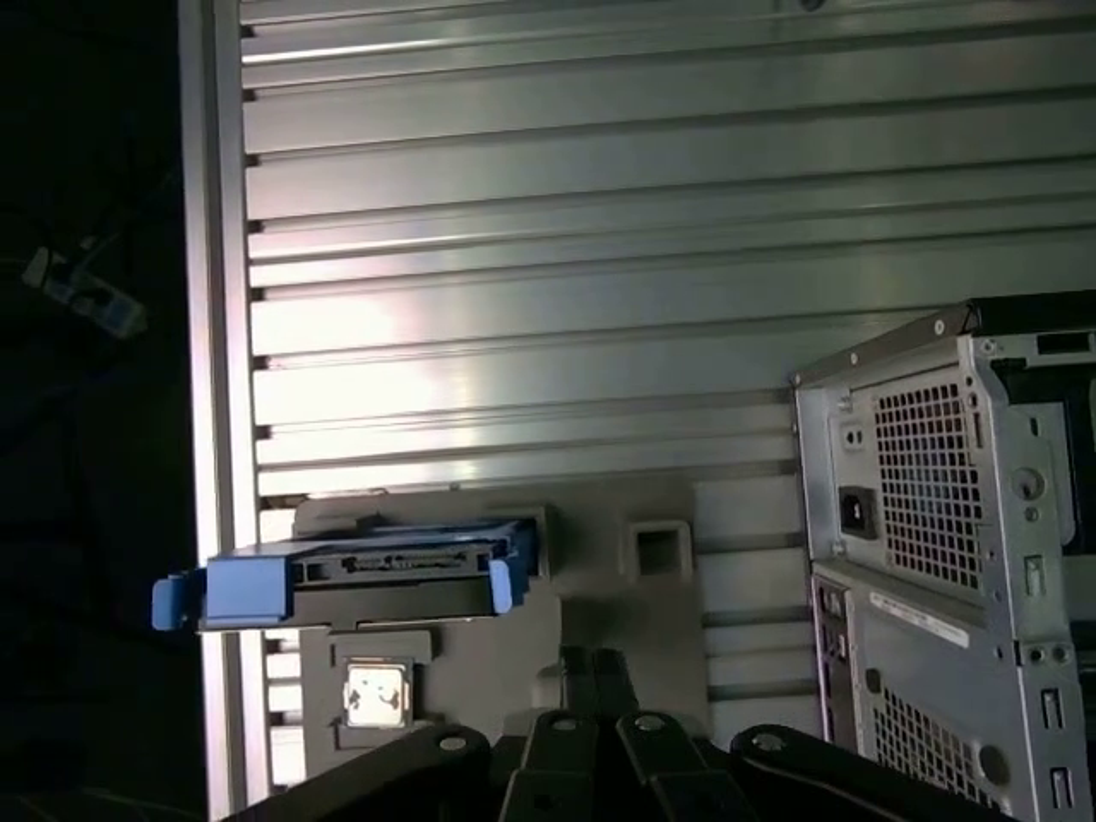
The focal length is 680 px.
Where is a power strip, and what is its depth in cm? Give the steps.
Position in the image: (81, 291)
Endpoints: (32, 261), (142, 329)
Apparent size = √((142 − 32)² + (329 − 261)²) = 129 px
True size ≈ 24.7 cm
Depth = focal length × true size / apparent size = 680 × 24.7 / 129 = 130.2 cm
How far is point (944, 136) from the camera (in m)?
0.379
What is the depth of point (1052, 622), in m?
0.195
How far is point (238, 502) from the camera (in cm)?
37.9
